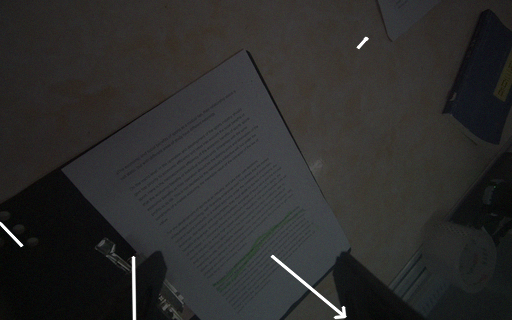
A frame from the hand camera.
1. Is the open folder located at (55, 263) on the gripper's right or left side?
left
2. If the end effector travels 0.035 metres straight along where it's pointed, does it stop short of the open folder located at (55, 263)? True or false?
true
